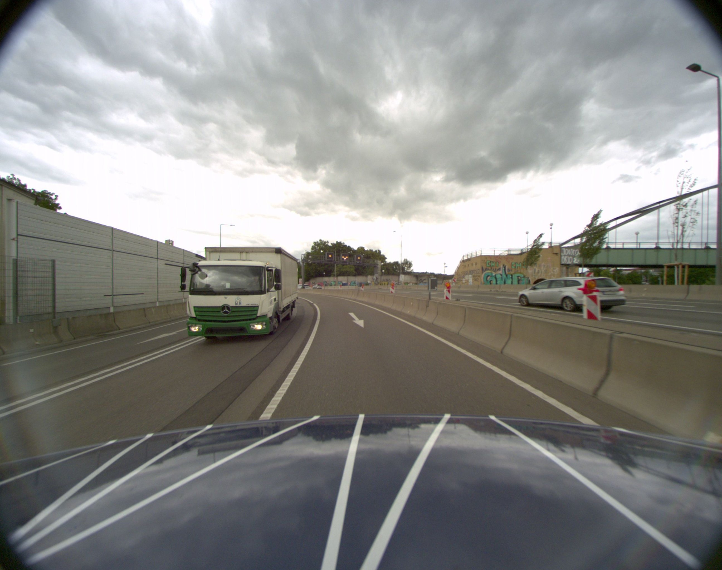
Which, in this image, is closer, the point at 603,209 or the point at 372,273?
the point at 603,209

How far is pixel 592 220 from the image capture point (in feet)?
66.8

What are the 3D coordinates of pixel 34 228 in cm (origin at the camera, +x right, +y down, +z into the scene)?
(-1196, -215, 924)

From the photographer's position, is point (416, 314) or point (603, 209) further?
point (603, 209)

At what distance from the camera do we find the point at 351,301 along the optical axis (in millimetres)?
23099

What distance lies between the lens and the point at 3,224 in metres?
9.82

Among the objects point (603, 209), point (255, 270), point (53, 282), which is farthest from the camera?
point (603, 209)

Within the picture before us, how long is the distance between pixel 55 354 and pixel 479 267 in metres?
35.5

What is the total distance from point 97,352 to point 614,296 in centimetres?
1710

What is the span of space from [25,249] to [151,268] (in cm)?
709

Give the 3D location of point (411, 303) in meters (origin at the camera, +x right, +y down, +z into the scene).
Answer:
(2.36, 0.74, 12.18)

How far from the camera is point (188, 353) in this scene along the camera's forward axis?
7.08 m

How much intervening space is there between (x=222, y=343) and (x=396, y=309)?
29.6 feet

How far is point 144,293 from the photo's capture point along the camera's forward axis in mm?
15206

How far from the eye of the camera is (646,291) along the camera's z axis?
337 inches

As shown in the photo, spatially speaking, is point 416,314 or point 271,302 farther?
point 416,314

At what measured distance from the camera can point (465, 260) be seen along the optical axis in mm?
37864

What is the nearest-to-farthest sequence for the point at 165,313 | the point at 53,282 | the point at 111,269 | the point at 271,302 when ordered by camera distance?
1. the point at 271,302
2. the point at 53,282
3. the point at 111,269
4. the point at 165,313

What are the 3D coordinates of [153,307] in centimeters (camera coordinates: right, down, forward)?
(-1336, 127, 1623)

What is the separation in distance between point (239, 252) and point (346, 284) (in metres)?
70.1

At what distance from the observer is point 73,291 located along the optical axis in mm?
10721

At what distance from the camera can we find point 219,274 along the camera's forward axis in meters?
8.66

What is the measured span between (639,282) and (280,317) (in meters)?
12.7
